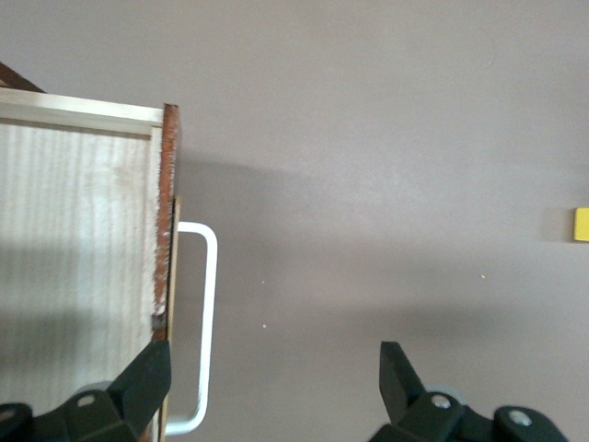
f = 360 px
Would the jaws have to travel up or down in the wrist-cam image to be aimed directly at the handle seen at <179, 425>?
down
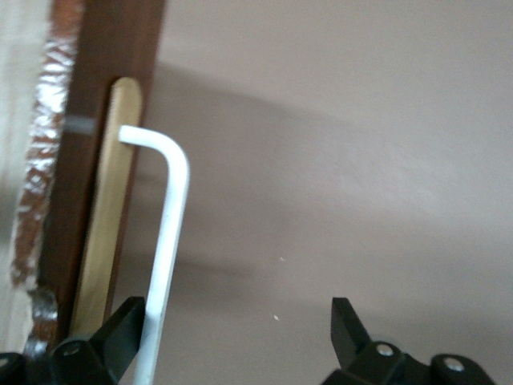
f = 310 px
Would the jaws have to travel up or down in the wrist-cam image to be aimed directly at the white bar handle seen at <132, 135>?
up
